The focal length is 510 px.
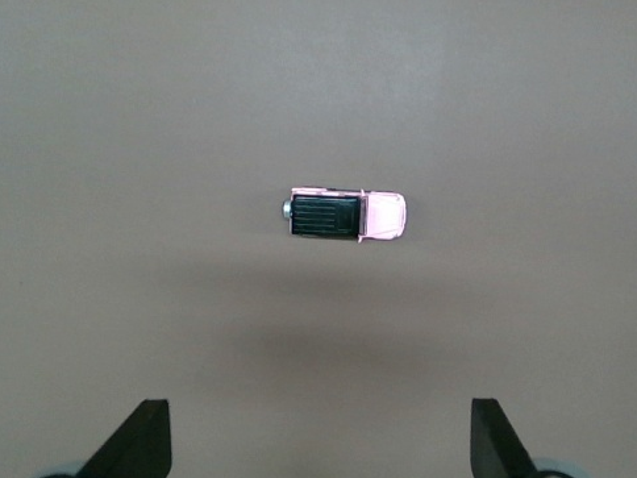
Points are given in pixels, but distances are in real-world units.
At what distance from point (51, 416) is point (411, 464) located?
0.43 meters

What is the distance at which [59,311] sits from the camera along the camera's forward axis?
0.61m

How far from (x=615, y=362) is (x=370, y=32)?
472 mm

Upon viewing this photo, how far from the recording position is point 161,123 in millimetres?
567

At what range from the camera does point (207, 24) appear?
545 millimetres

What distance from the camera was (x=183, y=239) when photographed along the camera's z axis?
588 millimetres

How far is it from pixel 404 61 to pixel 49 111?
1.291 feet

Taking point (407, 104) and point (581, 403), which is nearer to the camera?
point (407, 104)

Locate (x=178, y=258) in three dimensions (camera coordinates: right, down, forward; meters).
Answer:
(-0.158, 0.022, 0.593)

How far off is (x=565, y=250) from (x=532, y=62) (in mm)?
213

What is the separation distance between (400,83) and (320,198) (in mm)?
153

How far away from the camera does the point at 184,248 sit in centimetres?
59.0

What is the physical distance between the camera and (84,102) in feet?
1.86

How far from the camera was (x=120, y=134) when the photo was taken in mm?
572

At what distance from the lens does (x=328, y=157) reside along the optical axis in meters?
0.56

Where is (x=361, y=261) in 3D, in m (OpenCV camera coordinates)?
(0.049, 0.025, 0.580)

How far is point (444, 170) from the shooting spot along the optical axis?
1.823 ft

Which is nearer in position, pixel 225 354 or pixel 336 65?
pixel 336 65

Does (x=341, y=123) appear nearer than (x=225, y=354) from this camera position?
Yes

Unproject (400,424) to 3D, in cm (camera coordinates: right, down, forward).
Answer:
(9.8, 22.0, 61.0)

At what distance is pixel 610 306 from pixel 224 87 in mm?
502

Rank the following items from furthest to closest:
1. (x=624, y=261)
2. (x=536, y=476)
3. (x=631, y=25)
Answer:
1. (x=624, y=261)
2. (x=631, y=25)
3. (x=536, y=476)

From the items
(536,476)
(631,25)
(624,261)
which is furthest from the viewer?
(624,261)
